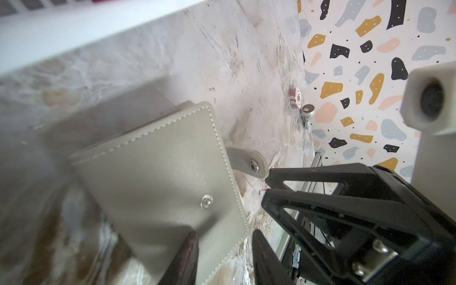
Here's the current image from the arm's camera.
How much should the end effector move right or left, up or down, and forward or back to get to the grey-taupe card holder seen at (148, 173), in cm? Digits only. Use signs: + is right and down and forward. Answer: -3.7, -4.3, 0.1
